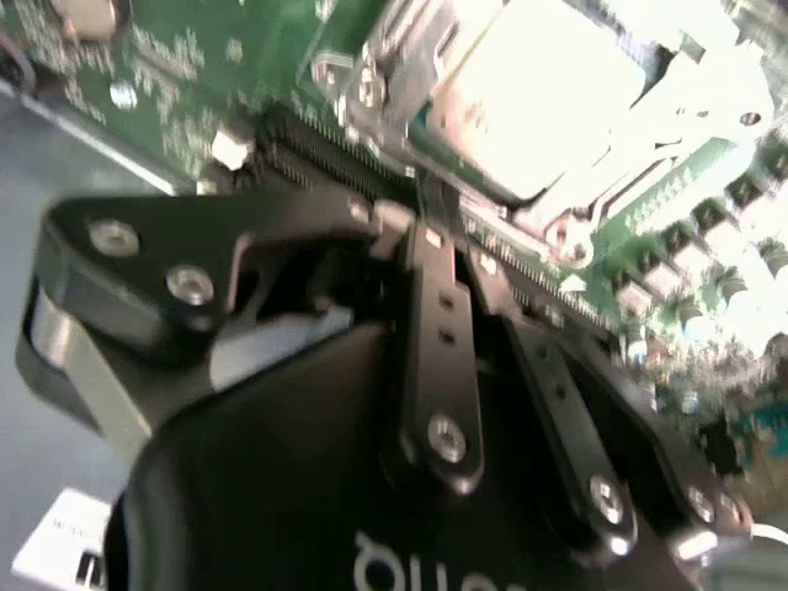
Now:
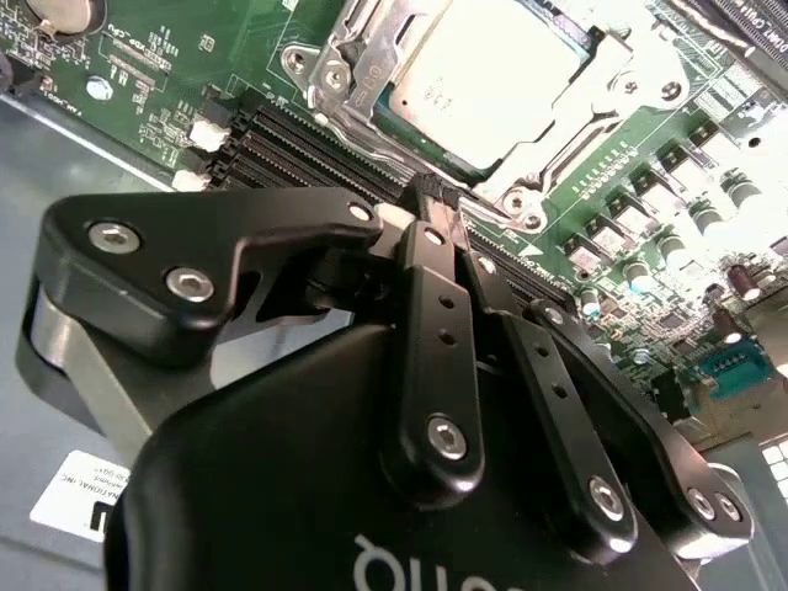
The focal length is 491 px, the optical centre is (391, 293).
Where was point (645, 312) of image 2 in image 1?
[697, 358]
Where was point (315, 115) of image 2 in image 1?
[346, 131]
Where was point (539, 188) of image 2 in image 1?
[588, 221]
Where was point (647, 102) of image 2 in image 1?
[719, 133]
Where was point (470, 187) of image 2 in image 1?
[510, 217]
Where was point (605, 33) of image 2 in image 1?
[674, 54]
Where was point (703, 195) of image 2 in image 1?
[776, 236]
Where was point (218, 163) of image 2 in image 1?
[241, 180]
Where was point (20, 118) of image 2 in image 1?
[42, 124]
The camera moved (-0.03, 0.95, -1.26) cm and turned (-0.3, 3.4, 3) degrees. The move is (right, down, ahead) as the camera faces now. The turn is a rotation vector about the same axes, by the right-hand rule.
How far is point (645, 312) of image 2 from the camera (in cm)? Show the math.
Match in image 1: (697, 358)
Lens distortion: small
Corrected for the turn = (697, 358) rotated by (0.3, -3.4, -3) degrees = (661, 338)
Disparity in y = 338 - 312 = 26 px
Pixels from centre = 338 - 293 = 45 px
Depth = (focal length × move down - pixels from centre × move ahead) / disparity = (491 × 0.95 - 45 × (-1.26)) / 26 = (466.45 - (-56.7)) / 26 = 523.15 / 26 = 20.1 cm
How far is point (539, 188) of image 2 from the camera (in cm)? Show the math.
Match in image 1: (588, 221)
Lens distortion: small
Corrected for the turn = (588, 221) rotated by (0.3, -3.4, -3) degrees = (551, 211)
Disparity in y = 211 - 188 = 23 px
Pixels from centre = 211 - 293 = -82 px
Depth = (focal length × move down - pixels from centre × move ahead) / disparity = (491 × 0.95 - (-82) × (-1.26)) / 23 = (466.45 - 103.32) / 23 = 363.13 / 23 = 15.8 cm
